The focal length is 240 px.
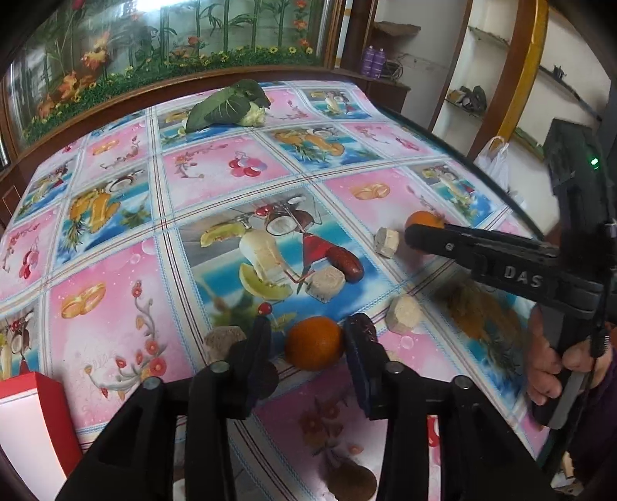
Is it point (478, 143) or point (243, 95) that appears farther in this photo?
point (478, 143)

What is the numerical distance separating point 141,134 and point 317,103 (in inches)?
13.27

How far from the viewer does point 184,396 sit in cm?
6.2

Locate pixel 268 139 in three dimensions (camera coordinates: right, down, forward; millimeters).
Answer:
(-50, -163, 287)

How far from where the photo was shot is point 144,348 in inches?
4.53

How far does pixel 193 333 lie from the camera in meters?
0.128

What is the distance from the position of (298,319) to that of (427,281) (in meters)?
0.109

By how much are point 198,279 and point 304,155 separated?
194 mm

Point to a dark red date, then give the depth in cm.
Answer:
(345, 263), 15.8 cm

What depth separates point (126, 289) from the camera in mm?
135

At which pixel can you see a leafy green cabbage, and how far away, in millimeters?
[228, 104], 278 millimeters

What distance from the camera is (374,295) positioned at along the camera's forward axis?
16.1 centimetres

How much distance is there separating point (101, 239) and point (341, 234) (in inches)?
8.55

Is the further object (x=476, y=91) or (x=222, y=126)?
(x=476, y=91)

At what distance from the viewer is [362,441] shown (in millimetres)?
101

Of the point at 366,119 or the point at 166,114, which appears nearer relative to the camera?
the point at 166,114

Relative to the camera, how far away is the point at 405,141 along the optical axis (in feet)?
1.186

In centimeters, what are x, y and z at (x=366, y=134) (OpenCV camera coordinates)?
(10.0, -21.0, 34.6)

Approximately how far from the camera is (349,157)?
0.281 metres
